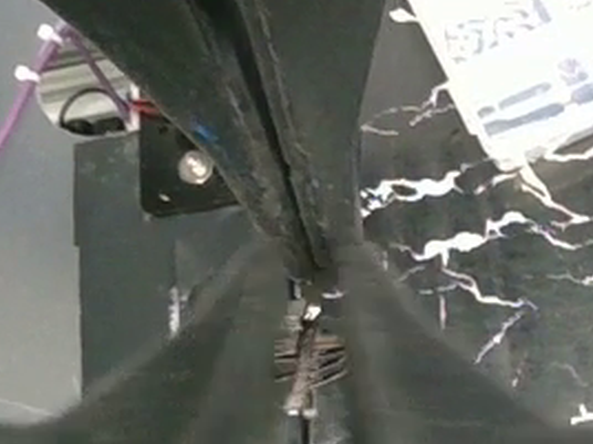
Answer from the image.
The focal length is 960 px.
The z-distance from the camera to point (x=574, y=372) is 0.45 m.
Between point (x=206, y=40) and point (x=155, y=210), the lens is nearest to point (x=206, y=40).
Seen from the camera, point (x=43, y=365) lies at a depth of 0.53 m.
